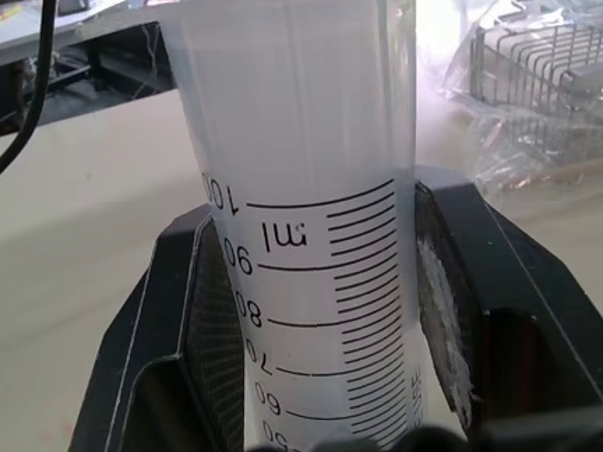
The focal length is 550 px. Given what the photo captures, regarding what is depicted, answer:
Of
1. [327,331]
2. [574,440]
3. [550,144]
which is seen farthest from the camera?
[550,144]

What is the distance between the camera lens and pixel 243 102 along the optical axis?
2.74 inches

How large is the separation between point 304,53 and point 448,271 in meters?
0.033

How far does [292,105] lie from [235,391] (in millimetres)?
41

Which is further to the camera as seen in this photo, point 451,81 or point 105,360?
point 451,81

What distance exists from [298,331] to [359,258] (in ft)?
0.050

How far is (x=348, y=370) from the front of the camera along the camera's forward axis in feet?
0.292

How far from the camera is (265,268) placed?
8.0 cm

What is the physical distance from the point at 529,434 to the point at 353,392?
3.2cm

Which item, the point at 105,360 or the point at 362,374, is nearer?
the point at 105,360

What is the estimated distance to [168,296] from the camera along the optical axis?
70mm

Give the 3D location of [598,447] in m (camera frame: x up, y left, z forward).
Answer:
(-0.023, -0.031, 0.062)

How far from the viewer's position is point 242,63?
6.7cm

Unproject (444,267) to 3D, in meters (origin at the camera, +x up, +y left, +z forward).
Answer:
(-0.005, -0.019, 0.074)

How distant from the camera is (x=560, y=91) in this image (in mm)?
357

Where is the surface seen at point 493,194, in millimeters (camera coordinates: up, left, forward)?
(22, -129, 380)

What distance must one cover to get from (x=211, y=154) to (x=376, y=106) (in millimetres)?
23

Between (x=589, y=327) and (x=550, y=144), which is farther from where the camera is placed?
(x=550, y=144)

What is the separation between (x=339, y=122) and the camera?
0.233 ft

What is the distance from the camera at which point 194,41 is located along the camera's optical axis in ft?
0.225

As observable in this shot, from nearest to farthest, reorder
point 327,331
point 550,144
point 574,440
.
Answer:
point 574,440, point 327,331, point 550,144

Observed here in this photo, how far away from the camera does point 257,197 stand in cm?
7.5

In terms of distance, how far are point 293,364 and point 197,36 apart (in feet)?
0.170
